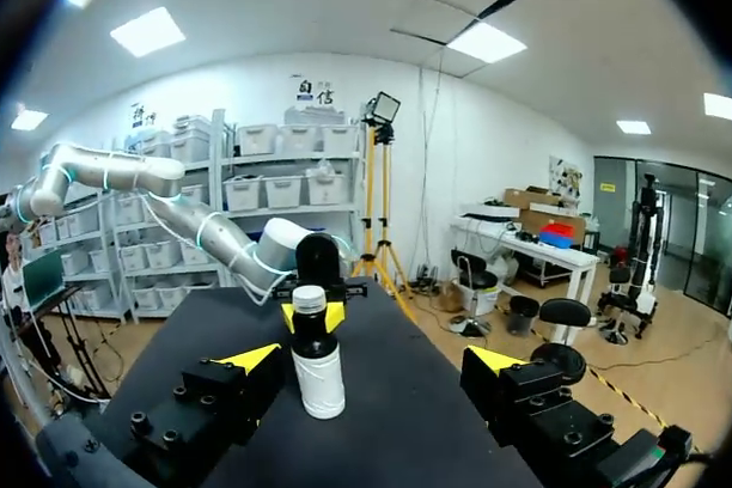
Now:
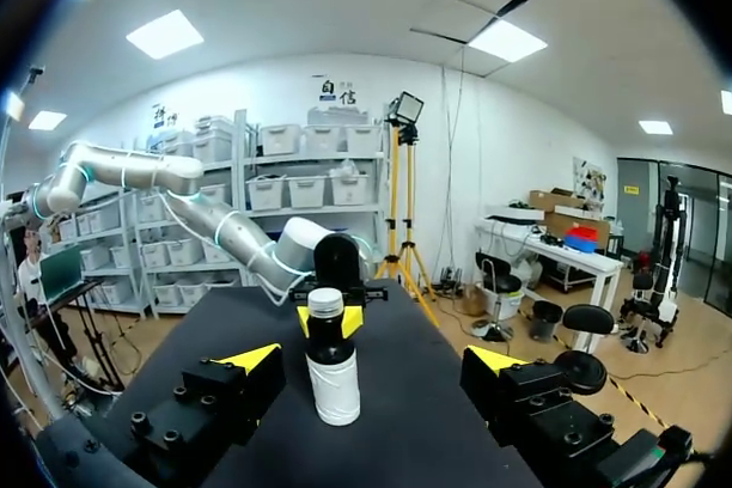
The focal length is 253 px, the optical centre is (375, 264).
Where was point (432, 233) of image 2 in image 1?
[407, 232]
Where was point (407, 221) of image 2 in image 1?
[383, 220]
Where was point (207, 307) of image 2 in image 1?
[189, 310]
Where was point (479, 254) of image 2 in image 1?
[454, 251]
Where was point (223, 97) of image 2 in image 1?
[201, 96]
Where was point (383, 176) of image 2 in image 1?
[358, 176]
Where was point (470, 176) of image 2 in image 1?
[445, 175]
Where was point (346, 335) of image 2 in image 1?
[329, 330]
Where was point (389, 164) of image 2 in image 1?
[365, 164]
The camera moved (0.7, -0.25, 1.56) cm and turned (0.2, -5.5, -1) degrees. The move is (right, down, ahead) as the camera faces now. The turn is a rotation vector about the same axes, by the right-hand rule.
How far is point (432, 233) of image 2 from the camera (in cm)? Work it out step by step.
In image 1: (407, 232)
Lens distortion: small
Corrected for the turn = (407, 232) rotated by (-0.2, 5.5, 1) degrees = (433, 233)
Parallax in x = 433 - 432 = 1 px, too small to triangulate
Estimated depth ≈ 258.2 cm
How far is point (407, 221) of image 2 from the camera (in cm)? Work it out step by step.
In image 1: (383, 220)
Lens distortion: small
Corrected for the turn = (383, 220) rotated by (-0.2, 5.5, 1) degrees = (408, 221)
Parallax in x = 408 - 407 = 1 px, too small to triangulate
Estimated depth ≈ 211.9 cm
